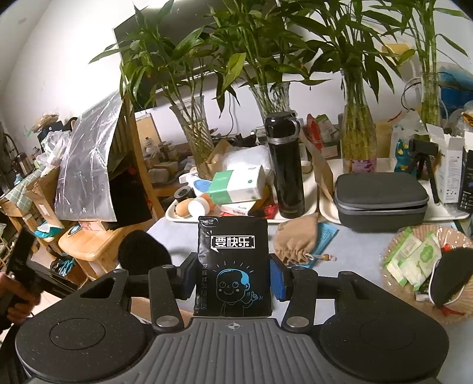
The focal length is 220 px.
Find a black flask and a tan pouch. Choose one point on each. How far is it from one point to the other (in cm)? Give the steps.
Black flask: pixel (285, 165), depth ≈ 44.4 cm
Tan pouch: pixel (296, 239), depth ≈ 42.2 cm
Gap across the image ≈ 15.0 cm
Depth gap = 44.4 − 42.2 = 2.2 cm
Total distance = √(gap across the image² + depth gap²) = √(15.0² + 2.2²) = 15.2 cm
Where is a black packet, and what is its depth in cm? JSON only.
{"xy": [233, 260], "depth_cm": 11.8}
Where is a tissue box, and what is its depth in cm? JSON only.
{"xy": [236, 186], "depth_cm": 53.1}
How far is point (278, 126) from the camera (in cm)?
39.7
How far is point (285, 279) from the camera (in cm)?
9.2
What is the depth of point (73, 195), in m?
0.76
